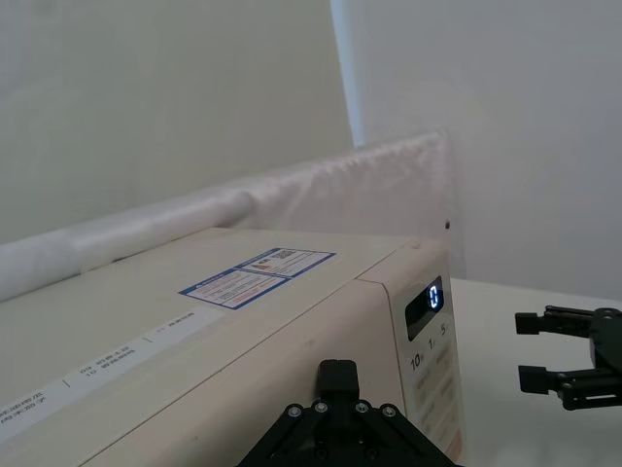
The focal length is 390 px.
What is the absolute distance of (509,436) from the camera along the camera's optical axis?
1.302ft

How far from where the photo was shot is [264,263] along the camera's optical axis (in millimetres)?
280

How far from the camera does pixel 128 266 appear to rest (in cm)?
34.6

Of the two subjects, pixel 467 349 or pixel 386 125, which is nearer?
pixel 467 349

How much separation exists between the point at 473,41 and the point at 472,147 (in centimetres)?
20.9

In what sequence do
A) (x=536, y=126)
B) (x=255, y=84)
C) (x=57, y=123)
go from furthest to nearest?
(x=536, y=126)
(x=255, y=84)
(x=57, y=123)

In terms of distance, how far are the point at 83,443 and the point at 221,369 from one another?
55mm

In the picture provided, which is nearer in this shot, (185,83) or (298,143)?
(185,83)

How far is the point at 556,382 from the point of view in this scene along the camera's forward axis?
256 mm

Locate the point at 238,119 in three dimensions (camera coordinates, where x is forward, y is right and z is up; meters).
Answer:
(0.636, -0.126, 0.189)

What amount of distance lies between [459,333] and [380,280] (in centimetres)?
44.7

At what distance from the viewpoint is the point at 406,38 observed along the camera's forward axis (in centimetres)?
82.4

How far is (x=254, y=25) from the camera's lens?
0.66 m

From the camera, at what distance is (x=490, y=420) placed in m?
0.42

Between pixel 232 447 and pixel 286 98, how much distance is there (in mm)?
661

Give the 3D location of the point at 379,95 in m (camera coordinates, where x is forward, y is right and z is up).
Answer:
(0.895, 0.151, 0.321)

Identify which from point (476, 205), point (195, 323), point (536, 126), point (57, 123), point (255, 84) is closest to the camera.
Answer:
point (195, 323)

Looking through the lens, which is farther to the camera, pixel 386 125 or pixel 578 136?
pixel 386 125

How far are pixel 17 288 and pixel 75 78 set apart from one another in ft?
0.89

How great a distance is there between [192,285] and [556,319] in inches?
11.73

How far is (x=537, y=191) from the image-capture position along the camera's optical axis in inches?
30.96

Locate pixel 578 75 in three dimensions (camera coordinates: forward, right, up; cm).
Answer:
(68.6, 47.4, 28.5)

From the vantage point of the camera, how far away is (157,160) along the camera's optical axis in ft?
1.75
